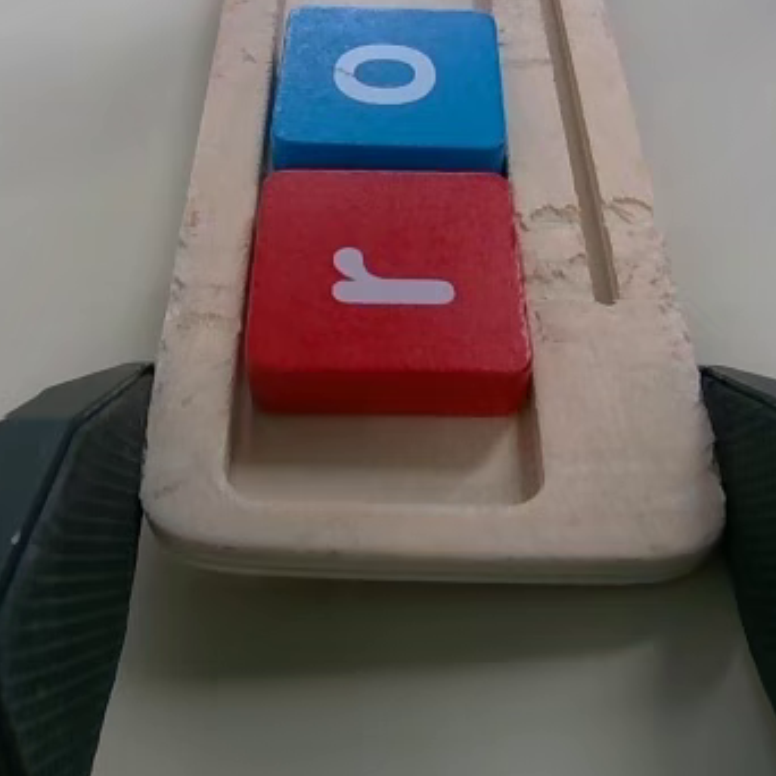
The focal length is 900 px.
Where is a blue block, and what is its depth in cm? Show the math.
Position in the image: (380, 87)
Edges: (278, 88), (500, 90)
Size in the image = √((500 - 278)² + (90 - 88)²) = 222 px
True size ≈ 2.9 cm
Distance = focal length · true size / size in the image = 900 · 2.9 / 222 = 11.8 cm
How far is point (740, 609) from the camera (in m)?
0.086
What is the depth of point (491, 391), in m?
0.094
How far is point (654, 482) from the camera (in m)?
0.089
